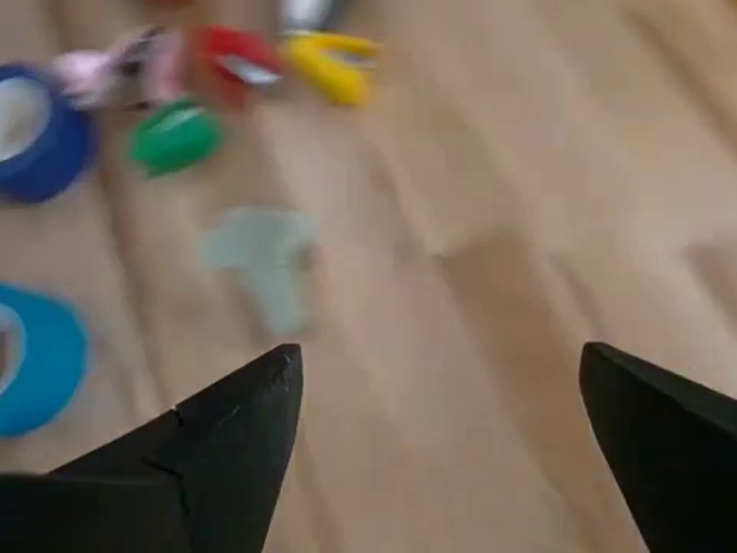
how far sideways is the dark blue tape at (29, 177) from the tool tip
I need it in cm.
18.1 cm to the left.

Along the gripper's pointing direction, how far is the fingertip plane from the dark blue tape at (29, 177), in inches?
About 5.1 in.

